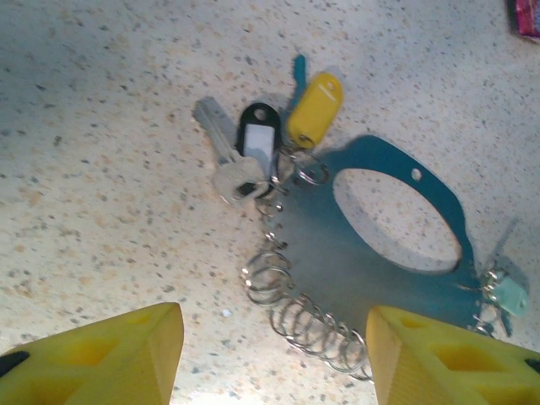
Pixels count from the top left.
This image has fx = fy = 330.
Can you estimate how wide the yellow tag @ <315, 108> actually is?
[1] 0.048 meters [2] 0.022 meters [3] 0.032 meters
2
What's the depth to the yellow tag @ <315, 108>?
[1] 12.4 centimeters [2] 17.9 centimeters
2
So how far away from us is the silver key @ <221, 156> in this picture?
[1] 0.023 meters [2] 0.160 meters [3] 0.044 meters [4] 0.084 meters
2
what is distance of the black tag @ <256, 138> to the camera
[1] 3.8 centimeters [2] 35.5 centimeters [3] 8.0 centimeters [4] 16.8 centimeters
4
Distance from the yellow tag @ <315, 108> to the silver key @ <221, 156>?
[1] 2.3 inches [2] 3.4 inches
1
